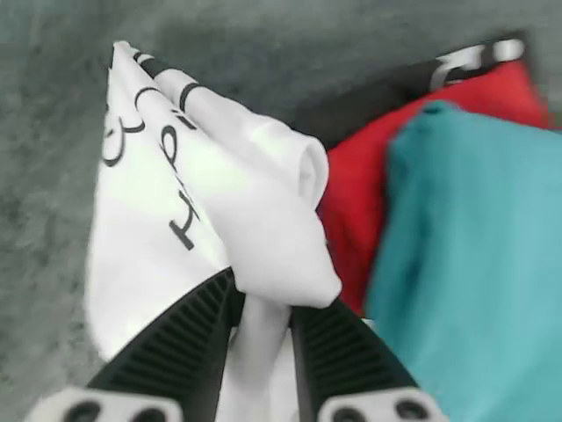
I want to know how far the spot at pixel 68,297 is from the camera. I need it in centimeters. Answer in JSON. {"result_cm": 23.5}
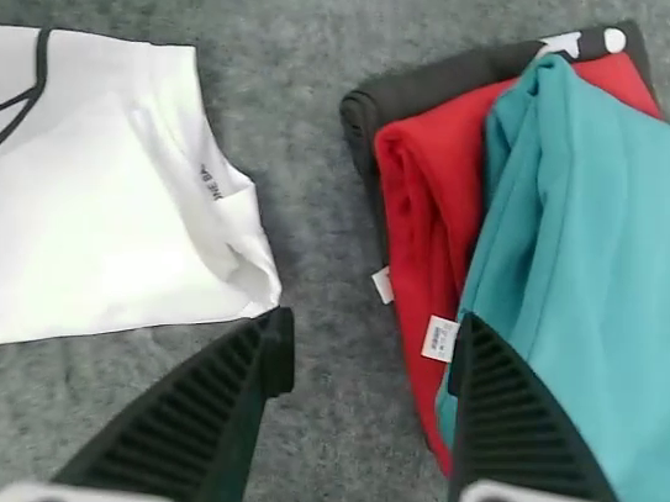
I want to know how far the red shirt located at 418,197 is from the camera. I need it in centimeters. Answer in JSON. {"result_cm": 19.7}
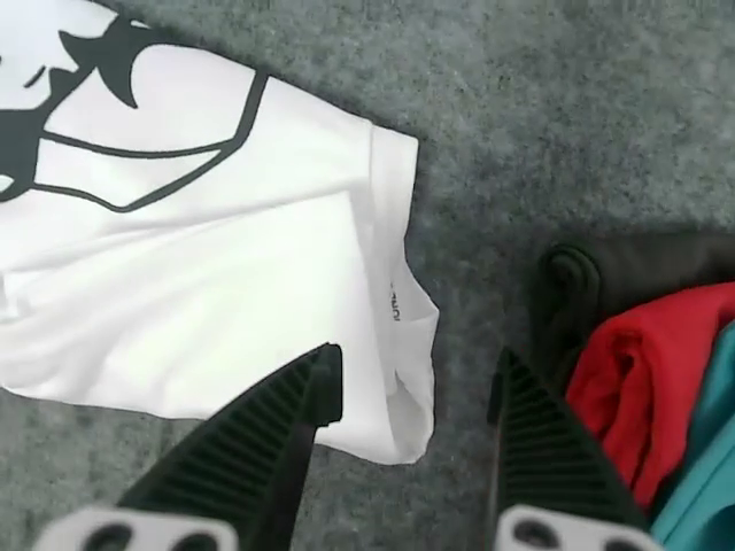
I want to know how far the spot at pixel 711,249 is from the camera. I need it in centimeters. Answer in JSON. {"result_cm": 20.3}
